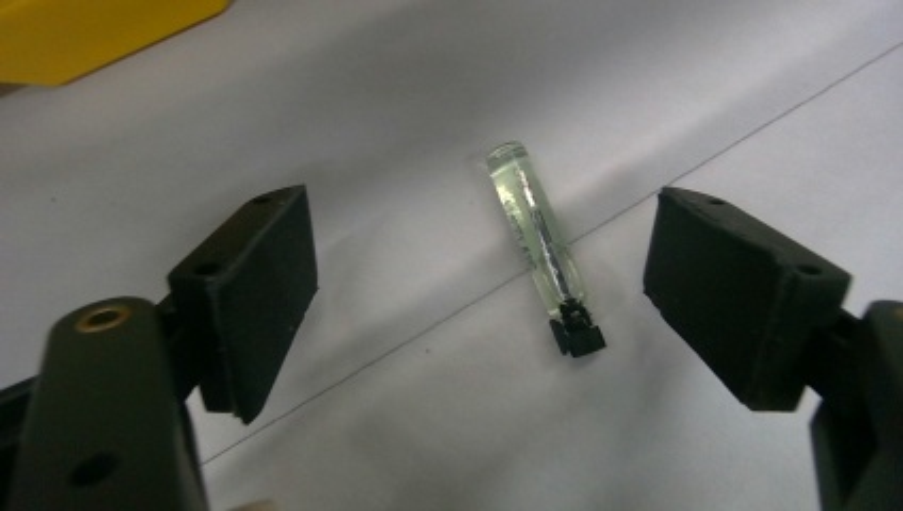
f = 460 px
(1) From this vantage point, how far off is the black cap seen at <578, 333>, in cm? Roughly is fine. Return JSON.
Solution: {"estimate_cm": 10}
